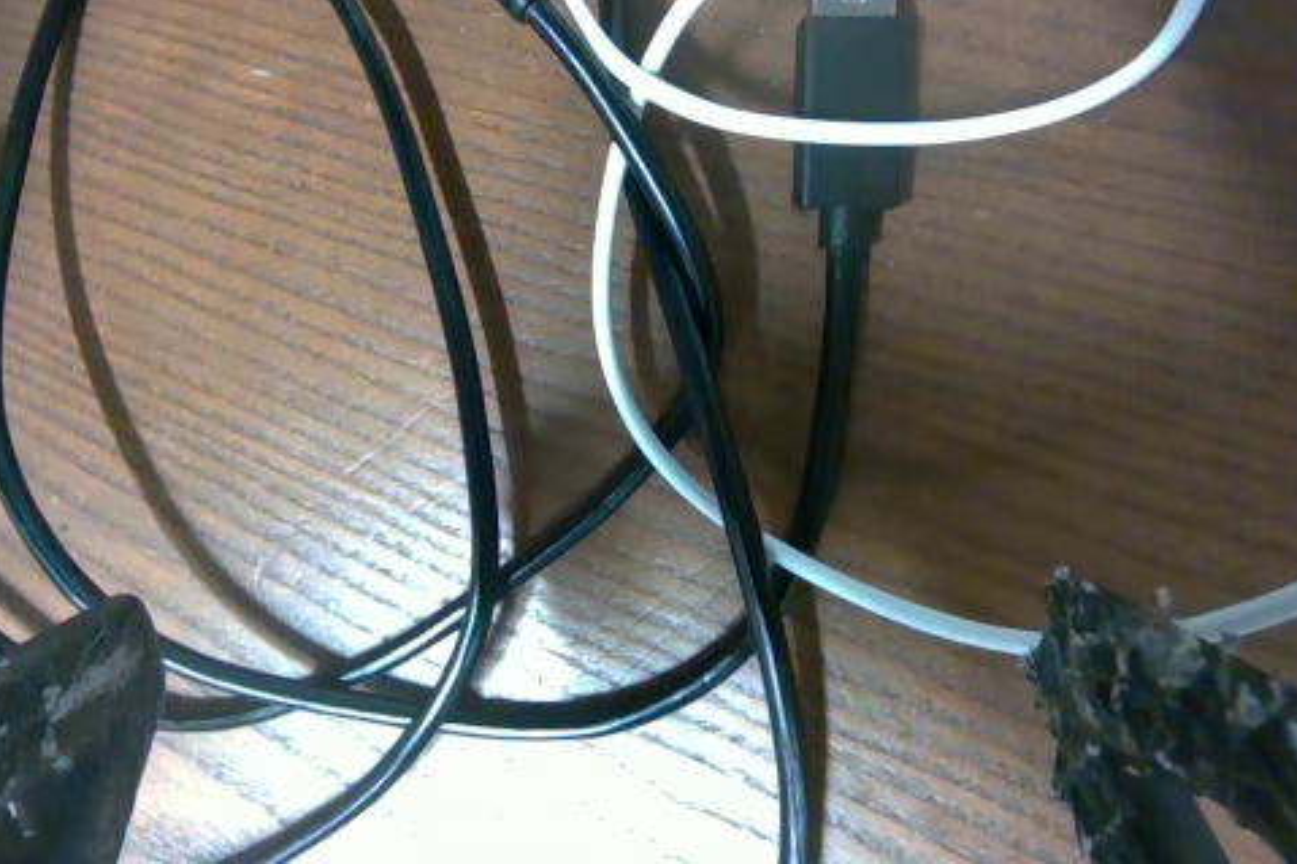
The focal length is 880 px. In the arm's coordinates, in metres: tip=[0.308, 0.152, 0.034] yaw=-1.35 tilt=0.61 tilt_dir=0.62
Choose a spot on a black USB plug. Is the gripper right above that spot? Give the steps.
Black USB plug: pixel (851, 36)
Spot straight below the gripper: (657, 632)
Gap right in the picture ≈ 0.032 m
Gap up in the picture ≈ 0.087 m
Picture right, in the arm's axes = (cos(yaw), sin(yaw)) = (cos(-1.35), sin(-1.35)) = (0.219, -0.976)
Picture up, in the arm's axes = (-sin(yaw), cos(yaw)) = (0.976, 0.219)
Move = gap right × picture right + gap up × picture up = 0.032 × (0.219, -0.976) + 0.087 × (0.976, 0.219) = (0.092, -0.012) m
New position = tip + move = (0.308, 0.152) + (0.092, -0.012) = (0.400, 0.140) m
Distance to move = √(0.092² + (-0.012)²) = 0.093 m
Lined up (within 0.02 m)? 0.093 ≥ 0.02, so no
